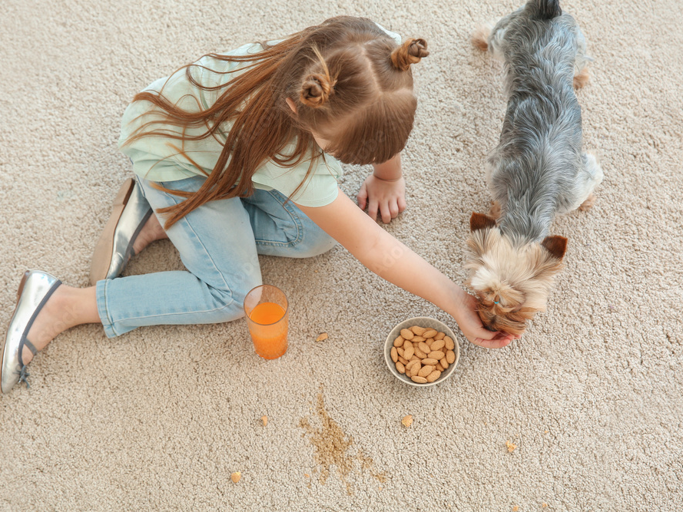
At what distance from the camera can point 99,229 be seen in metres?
1.40

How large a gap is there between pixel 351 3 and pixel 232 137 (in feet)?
3.02

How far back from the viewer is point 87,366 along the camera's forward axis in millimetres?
1266

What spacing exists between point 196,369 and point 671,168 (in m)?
1.35

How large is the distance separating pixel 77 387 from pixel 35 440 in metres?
0.14

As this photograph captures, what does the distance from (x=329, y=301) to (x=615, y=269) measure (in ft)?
2.38

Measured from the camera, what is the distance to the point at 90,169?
146 centimetres

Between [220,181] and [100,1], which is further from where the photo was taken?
[100,1]

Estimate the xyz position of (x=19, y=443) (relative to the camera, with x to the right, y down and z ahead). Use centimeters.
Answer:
(-73, 42, 120)

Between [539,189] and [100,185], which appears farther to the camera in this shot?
[100,185]

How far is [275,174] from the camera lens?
993 mm

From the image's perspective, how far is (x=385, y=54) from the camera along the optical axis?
0.80 metres

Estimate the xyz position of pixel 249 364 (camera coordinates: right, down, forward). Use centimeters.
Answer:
(-22, 26, 128)

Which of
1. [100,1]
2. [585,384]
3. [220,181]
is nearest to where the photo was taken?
[220,181]

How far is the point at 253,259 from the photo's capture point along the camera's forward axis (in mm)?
1248

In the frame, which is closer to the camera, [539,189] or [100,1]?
[539,189]

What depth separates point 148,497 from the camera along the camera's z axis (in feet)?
3.81

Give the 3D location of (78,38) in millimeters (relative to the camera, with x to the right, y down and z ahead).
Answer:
(-794, -657, 1604)

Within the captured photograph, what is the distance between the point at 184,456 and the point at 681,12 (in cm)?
187

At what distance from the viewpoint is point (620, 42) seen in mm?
1602

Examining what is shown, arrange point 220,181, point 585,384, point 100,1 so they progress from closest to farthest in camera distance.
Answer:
point 220,181 < point 585,384 < point 100,1

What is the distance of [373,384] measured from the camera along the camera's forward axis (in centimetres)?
126

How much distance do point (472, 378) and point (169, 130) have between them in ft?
2.85
